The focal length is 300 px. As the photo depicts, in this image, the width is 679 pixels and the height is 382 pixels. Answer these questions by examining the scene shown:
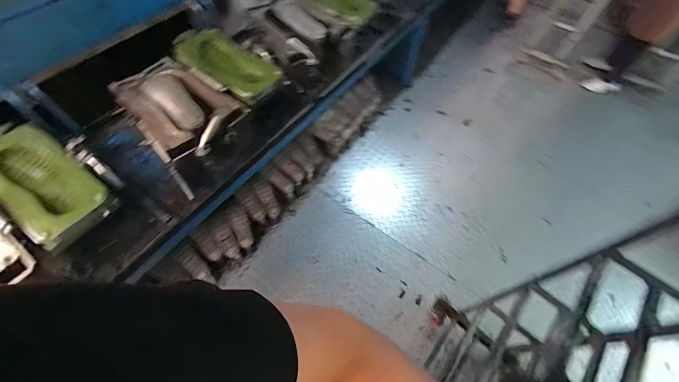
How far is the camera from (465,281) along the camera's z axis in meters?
1.531

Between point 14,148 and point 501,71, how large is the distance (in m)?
2.791

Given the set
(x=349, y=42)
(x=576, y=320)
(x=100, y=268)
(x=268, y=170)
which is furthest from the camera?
(x=268, y=170)

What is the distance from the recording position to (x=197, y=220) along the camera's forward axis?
102.3 centimetres

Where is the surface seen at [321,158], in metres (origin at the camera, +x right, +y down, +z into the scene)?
(-0.101, -0.181, 1.675)

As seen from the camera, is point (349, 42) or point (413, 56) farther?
point (413, 56)

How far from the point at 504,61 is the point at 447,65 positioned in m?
0.437

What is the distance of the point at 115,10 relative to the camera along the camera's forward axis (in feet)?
3.662

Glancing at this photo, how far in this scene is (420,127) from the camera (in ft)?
6.842

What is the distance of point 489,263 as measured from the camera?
1.582 metres

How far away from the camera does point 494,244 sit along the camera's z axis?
1.634m

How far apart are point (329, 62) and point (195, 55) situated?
47.0 centimetres

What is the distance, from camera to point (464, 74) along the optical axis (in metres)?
2.424

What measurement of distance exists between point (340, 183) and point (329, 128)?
32.9 centimetres

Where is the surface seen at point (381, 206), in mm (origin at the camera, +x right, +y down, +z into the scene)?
(244, 89, 1743)

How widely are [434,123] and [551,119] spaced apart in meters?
0.771

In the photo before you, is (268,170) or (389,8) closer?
(389,8)

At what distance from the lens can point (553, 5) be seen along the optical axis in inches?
82.46

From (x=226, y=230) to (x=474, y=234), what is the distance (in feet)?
4.228

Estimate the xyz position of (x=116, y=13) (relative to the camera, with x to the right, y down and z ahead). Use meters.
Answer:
(-0.834, -0.667, 1.133)

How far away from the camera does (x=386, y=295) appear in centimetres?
148.5

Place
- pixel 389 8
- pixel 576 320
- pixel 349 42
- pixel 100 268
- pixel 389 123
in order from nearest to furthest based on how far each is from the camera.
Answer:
pixel 576 320, pixel 100 268, pixel 349 42, pixel 389 8, pixel 389 123

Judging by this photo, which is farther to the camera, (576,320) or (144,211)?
(144,211)
